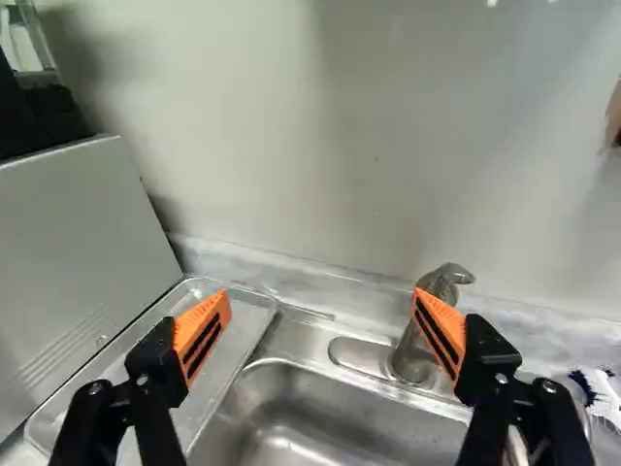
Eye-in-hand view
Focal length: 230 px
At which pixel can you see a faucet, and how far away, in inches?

x=415, y=354, 12.1 inches

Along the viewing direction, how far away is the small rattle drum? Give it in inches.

no small rattle drum in view

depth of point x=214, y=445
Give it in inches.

approximately 13.4 inches

